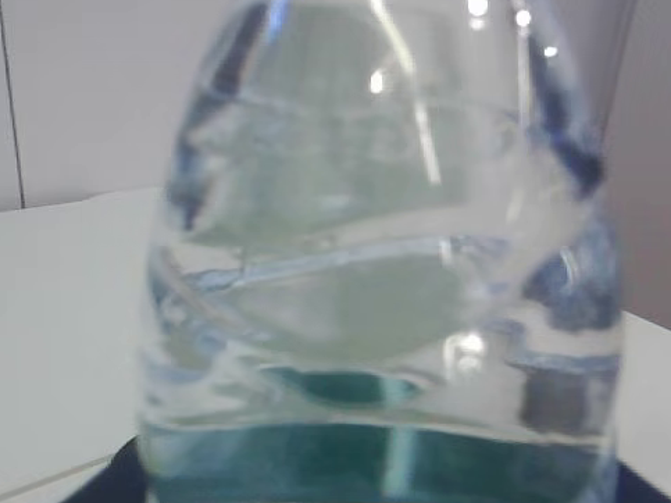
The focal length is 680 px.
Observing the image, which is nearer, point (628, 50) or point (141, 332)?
point (141, 332)

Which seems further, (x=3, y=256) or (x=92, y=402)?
(x=3, y=256)

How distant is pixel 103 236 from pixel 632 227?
4.244 ft

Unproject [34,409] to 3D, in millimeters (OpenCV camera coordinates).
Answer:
(-253, 132, 586)

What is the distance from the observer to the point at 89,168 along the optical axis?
1027 millimetres

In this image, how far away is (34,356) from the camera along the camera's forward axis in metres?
0.657

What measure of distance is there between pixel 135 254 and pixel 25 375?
27.6 centimetres

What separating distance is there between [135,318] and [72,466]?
0.228 meters

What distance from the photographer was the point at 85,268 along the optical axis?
83.7cm

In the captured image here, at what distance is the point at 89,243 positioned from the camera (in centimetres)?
90.1

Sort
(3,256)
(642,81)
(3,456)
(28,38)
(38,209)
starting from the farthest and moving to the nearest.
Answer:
(642,81), (38,209), (28,38), (3,256), (3,456)

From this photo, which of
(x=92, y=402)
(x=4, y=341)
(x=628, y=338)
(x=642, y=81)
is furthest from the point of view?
(x=642, y=81)

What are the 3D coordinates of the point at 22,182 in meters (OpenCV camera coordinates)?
(-0.442, -0.098, 0.983)

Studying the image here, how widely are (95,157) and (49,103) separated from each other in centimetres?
10.0

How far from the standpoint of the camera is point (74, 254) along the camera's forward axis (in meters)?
0.867

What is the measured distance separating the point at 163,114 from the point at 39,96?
0.176 metres

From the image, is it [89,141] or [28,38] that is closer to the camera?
[28,38]

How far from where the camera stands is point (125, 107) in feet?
3.353

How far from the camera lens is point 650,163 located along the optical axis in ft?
5.299

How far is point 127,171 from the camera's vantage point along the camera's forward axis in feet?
3.480

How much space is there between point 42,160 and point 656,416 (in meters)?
0.845

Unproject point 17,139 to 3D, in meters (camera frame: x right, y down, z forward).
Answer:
(-0.438, -0.154, 0.957)

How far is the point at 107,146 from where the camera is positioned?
3.376 ft
